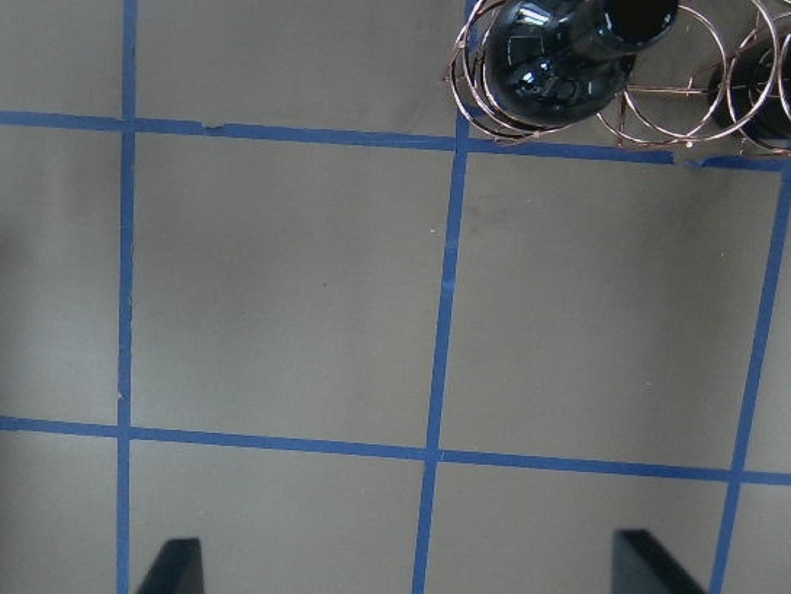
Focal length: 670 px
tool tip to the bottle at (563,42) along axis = 13.4 centimeters
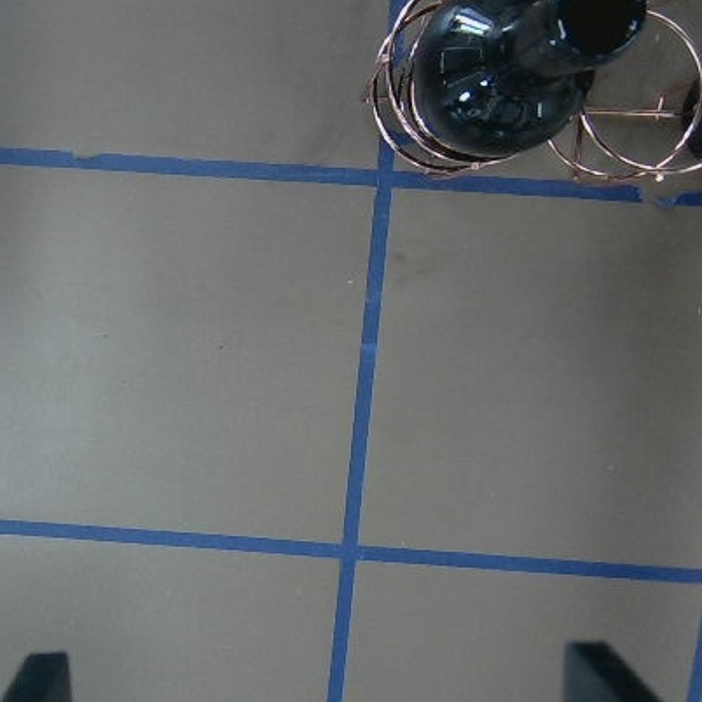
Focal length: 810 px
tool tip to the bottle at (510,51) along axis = 13.1 centimeters
